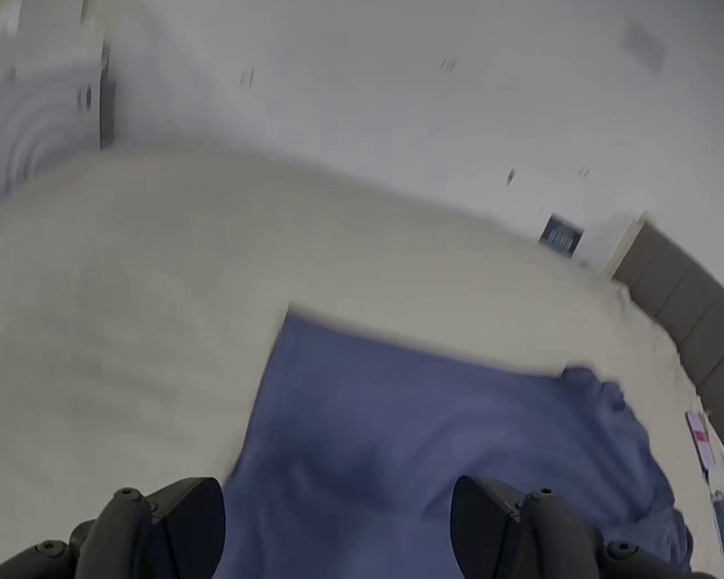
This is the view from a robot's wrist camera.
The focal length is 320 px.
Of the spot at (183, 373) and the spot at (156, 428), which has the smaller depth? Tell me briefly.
The spot at (156, 428) is nearer.
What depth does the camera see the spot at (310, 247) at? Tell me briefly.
Around 21.1 inches.
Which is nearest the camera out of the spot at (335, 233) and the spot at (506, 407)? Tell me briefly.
The spot at (506, 407) is closer.
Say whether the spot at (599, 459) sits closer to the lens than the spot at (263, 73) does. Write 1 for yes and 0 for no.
1
